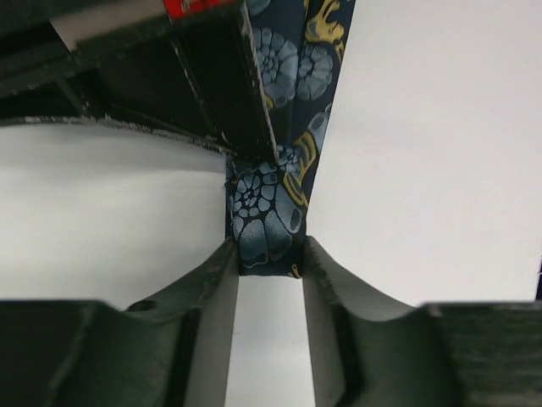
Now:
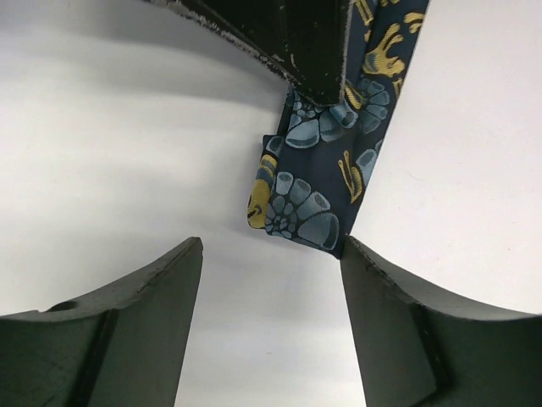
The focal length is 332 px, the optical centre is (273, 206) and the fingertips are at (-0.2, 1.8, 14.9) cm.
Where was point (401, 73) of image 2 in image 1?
[342, 38]
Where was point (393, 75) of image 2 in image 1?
[334, 41]
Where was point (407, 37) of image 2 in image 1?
[344, 4]
